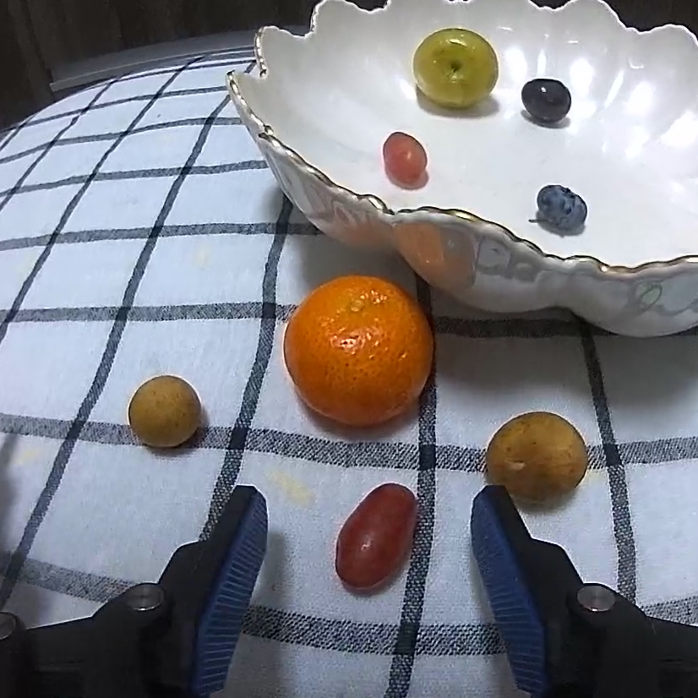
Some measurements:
In the camera image, the dark grape at (546, 100) is present on which side of the red grape tomato at (375, 535): right or left? Answer: right
If sunlight bounced off a mirror at the blueberry and landed on the green fruit at (455, 66), which way in the frame would the reflected light travel, left or right? Answer: left
Assuming the red grape tomato at (375, 535) and the blueberry were identical in real size, which would cover fewer pixels, the red grape tomato at (375, 535) or the blueberry? Answer: the blueberry
Suppose a depth sensor's output is colored so far things are bright and near things are dark. Which of the green fruit at (455, 66) or the red grape tomato at (375, 535) shows up brighter? Answer: the green fruit
Want the blueberry closer to the image centre? Push it from which side, left or right? Answer: right
If the goal is to get the dark grape at (546, 100) nearer the photo's vertical midline, should I tap its left or right side? Answer: right
